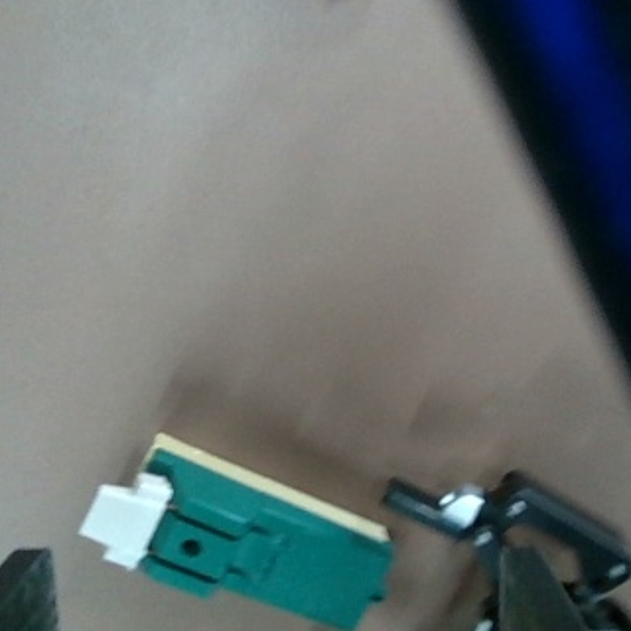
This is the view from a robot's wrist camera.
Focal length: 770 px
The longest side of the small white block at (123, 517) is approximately 3.9 cm.
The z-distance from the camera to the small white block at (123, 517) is 30.7 cm.
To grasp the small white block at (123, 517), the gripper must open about 2.6 cm.
